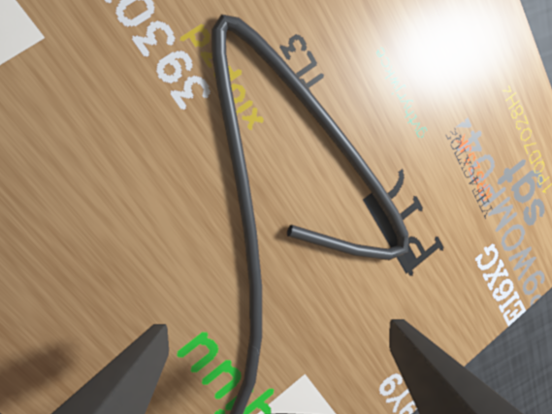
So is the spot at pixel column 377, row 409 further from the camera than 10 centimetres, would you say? yes
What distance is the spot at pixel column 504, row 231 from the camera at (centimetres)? around 23.0 centimetres
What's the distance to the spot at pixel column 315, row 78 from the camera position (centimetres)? around 17.9 centimetres
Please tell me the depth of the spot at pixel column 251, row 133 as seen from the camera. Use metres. around 0.174 metres
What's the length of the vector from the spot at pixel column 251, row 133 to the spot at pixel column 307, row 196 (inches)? around 1.6 inches
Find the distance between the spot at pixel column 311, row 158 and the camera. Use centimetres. around 18.5 centimetres
